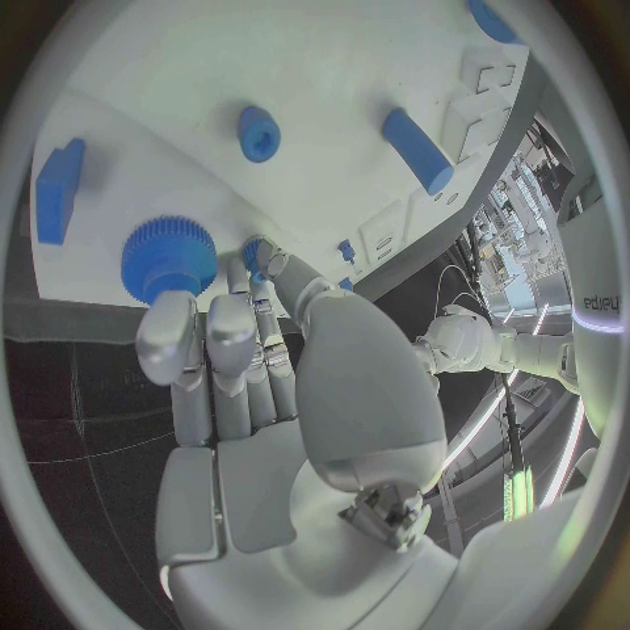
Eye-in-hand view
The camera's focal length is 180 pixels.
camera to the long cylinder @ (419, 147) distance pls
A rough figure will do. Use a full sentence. The estimated depth of the long cylinder @ (419, 147) from the camera is 56 mm.
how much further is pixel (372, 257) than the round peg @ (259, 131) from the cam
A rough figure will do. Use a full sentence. Measured from the camera, pixel (372, 257) sits behind the round peg @ (259, 131) by 196 mm.
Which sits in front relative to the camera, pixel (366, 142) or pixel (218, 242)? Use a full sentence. Of pixel (366, 142) and pixel (218, 242), the camera is closer to pixel (366, 142).
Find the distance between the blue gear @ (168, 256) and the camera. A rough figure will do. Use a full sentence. From where the picture was taken, the blue gear @ (168, 256) is about 71 mm away.
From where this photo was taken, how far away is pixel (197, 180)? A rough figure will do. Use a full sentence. Pixel (197, 180) is at a depth of 63 mm.
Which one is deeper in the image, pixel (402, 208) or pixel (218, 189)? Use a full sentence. Of pixel (218, 189) and pixel (402, 208), the one sitting further away is pixel (402, 208).
